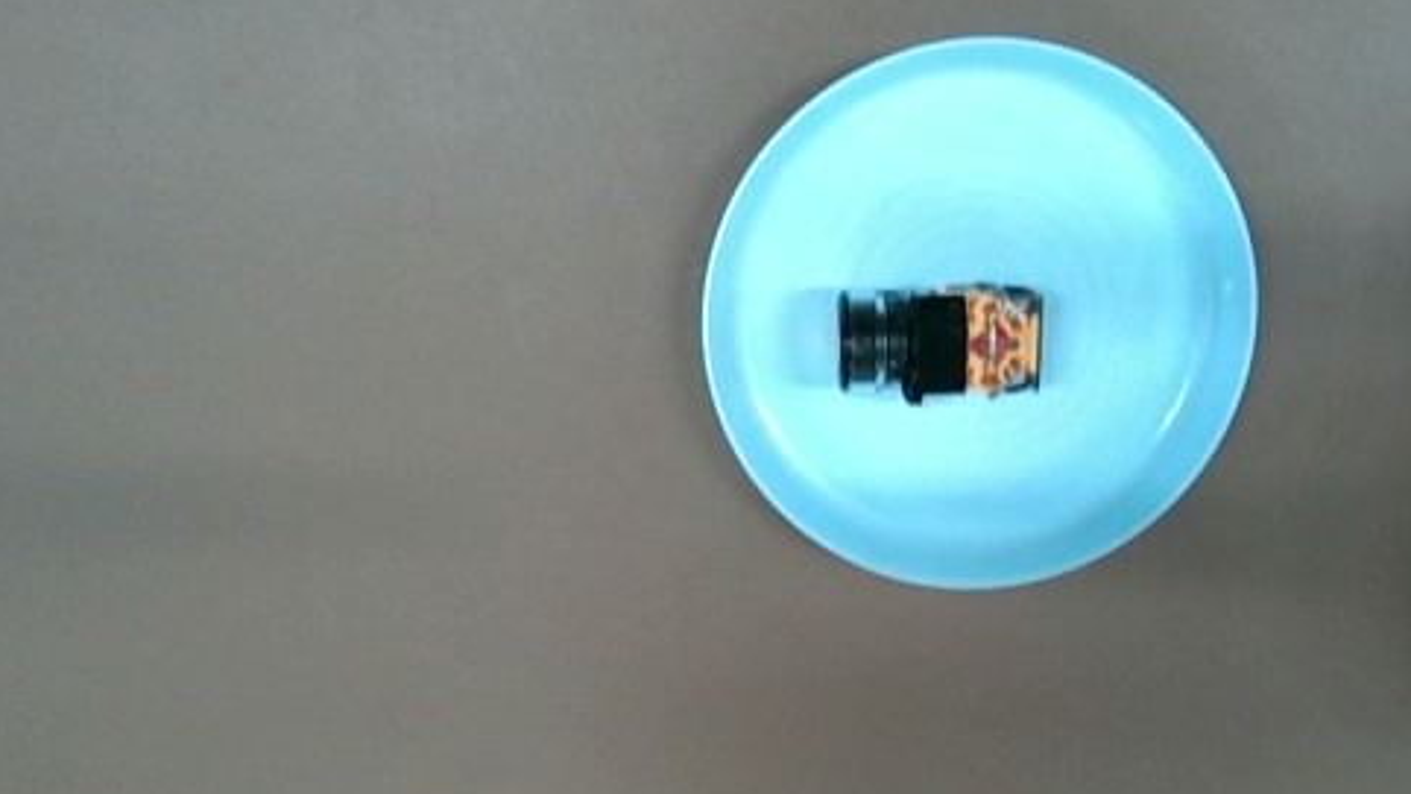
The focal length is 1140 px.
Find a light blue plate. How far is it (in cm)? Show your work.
Location: (1026, 162)
Opposite edges: (704, 313), (1254, 313)
Size in the image = 1254 - 704 = 550 px
Real size ~ 18.5 cm
Depth = focal length * real size / size in the image = 1140 * 18.5 / 550 = 38.3 cm
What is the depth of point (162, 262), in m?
0.402
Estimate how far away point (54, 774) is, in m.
0.460
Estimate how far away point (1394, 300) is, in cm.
39.4
